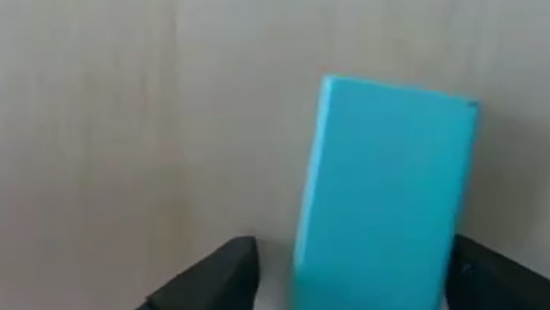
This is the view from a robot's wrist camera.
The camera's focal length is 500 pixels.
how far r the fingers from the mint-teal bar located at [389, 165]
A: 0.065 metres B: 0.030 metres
B
